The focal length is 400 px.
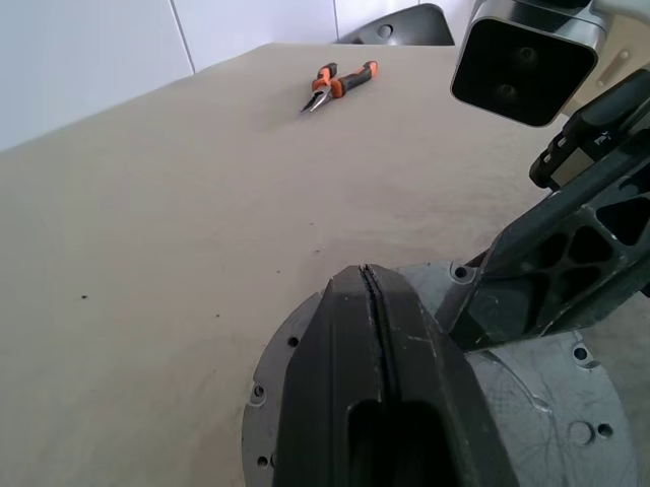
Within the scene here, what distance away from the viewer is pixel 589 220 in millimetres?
86

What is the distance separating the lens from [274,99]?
0.48m

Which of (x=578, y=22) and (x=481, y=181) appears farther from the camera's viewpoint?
(x=481, y=181)

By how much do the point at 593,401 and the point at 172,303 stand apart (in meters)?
0.20

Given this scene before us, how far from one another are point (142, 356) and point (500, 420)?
0.561 feet

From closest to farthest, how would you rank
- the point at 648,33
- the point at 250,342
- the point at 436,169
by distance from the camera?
the point at 648,33 < the point at 250,342 < the point at 436,169

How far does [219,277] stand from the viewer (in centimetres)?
24.0

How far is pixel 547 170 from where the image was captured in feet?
0.45

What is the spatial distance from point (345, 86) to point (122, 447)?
16.21 inches

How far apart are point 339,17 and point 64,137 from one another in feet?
2.08

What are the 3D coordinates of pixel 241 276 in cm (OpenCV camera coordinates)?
(-4.9, 1.9, 23.7)

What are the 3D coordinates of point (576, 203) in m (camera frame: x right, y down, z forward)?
(0.057, -0.009, 0.089)

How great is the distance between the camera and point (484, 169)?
0.968 ft

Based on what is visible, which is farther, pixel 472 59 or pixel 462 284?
pixel 472 59

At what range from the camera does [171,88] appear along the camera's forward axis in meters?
0.60

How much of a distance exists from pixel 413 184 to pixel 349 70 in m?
0.32

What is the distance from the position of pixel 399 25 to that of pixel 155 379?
102.1 centimetres

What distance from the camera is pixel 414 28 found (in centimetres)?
97.5

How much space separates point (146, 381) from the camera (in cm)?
18.7

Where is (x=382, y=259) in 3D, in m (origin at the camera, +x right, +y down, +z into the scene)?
(0.033, 0.009, 0.233)

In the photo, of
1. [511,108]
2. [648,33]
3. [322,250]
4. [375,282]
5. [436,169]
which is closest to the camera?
[375,282]

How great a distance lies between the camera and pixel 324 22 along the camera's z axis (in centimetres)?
83.9

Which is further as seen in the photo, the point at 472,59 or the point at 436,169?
the point at 436,169
